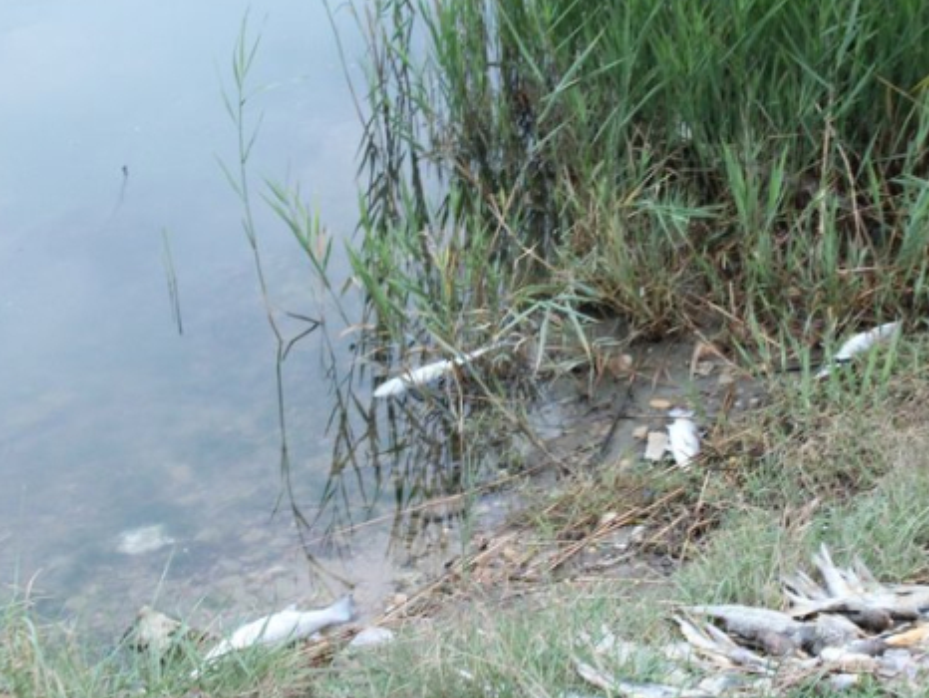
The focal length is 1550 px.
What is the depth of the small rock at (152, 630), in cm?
288.3
